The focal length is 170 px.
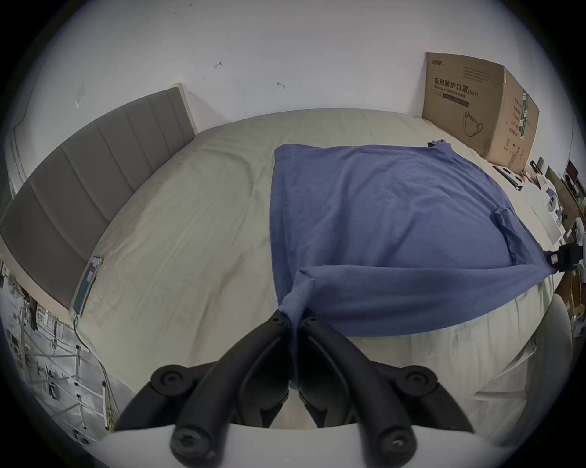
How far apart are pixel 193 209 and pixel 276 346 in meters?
0.310

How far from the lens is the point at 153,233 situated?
27.3 cm

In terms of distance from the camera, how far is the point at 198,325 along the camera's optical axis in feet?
0.510

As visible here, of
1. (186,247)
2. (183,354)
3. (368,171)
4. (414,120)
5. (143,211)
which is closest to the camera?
(183,354)

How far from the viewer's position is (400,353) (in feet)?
0.384

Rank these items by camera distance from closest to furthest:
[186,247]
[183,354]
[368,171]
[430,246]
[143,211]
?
[183,354], [430,246], [186,247], [368,171], [143,211]

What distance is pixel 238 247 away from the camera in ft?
0.734

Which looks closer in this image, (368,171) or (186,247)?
(186,247)

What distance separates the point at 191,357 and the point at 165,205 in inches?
13.51

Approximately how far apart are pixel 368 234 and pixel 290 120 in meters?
0.667

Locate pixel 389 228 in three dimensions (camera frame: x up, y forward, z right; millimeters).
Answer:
(9, 206, 127)

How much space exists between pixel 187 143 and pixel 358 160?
95.1 cm

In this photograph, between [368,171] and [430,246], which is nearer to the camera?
[430,246]

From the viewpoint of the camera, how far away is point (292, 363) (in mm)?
85

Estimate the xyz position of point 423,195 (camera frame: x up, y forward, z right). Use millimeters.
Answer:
(70, 244, 228)

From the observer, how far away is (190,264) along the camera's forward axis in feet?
0.703

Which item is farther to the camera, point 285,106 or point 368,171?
point 285,106

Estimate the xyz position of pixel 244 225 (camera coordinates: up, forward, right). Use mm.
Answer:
(15, 251, -73)

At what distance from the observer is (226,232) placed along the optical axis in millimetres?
246

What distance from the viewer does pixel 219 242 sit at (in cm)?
23.4

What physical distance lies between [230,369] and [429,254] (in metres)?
0.233

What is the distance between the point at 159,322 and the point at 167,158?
0.803 metres

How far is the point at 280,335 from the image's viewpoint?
78 mm
